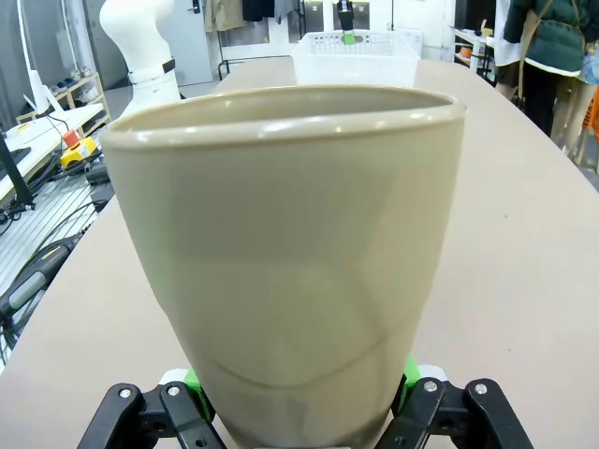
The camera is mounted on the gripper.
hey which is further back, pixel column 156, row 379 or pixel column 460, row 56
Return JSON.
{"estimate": "pixel column 460, row 56"}

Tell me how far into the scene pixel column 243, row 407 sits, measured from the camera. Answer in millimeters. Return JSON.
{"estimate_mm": 82}

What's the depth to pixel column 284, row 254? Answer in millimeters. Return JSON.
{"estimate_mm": 54}

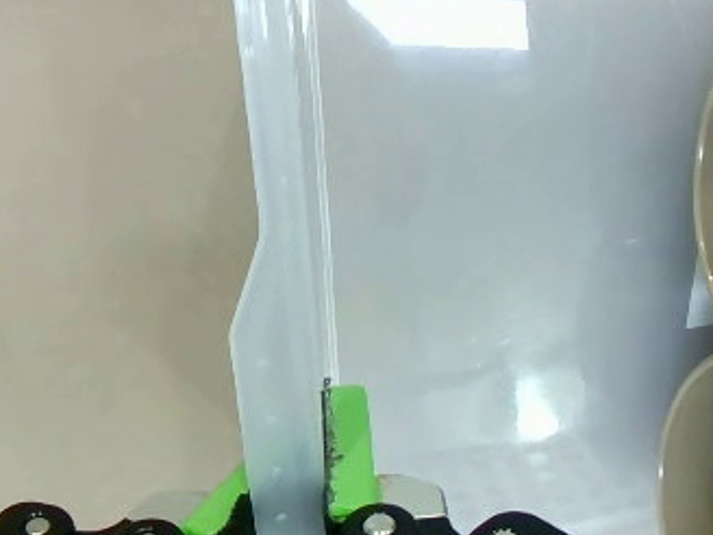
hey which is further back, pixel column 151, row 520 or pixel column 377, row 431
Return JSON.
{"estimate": "pixel column 377, row 431"}

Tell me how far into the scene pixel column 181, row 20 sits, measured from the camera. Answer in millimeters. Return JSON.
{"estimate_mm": 192}

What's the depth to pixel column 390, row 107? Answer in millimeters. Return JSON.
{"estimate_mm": 188}

